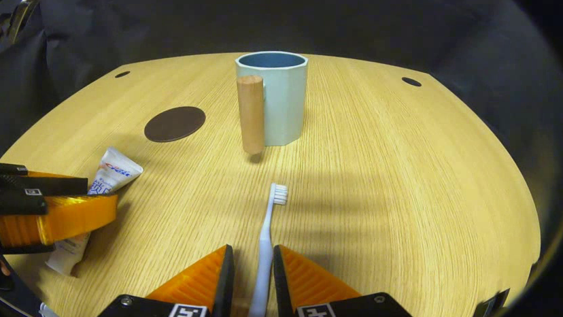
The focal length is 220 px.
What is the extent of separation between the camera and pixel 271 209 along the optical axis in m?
0.18

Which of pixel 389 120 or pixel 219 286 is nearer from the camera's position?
pixel 219 286

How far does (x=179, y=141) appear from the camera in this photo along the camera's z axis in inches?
9.71

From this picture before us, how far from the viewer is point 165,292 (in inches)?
2.93

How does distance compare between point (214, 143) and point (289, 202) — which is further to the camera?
point (214, 143)

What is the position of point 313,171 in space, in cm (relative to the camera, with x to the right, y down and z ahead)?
(3.2, 1.4, 21.7)

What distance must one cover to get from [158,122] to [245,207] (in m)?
0.21

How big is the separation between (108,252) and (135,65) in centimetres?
71.1

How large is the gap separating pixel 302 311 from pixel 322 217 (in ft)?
0.38

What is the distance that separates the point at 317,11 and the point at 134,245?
624mm

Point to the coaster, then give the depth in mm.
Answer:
(175, 124), 274 mm

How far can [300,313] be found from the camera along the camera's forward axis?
6.4 centimetres

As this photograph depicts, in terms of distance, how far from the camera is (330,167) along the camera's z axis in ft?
0.73

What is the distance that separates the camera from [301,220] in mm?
175

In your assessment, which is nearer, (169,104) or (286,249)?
(286,249)

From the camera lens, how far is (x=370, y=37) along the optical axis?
0.46 meters

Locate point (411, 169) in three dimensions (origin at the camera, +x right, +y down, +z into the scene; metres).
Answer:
(0.152, 0.015, 0.222)

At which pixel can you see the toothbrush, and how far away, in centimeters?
[262, 260], 14.1 centimeters

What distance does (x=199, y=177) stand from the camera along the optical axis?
205 mm
